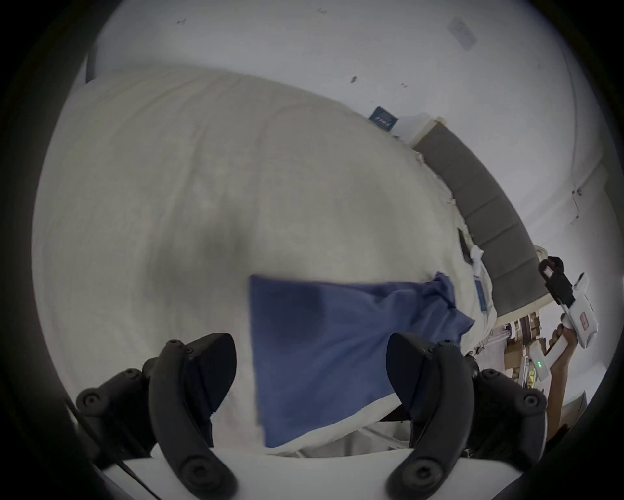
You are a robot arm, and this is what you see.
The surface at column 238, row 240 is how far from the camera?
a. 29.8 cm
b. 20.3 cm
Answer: b
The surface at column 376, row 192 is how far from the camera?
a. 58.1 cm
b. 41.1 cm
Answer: b
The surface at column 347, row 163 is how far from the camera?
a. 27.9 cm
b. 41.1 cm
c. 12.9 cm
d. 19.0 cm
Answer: b
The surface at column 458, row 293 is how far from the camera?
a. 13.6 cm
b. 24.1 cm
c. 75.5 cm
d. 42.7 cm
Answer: d
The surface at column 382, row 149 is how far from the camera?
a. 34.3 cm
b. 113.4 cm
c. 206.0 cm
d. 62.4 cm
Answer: d
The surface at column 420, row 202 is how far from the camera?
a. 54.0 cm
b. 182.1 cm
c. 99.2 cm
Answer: a
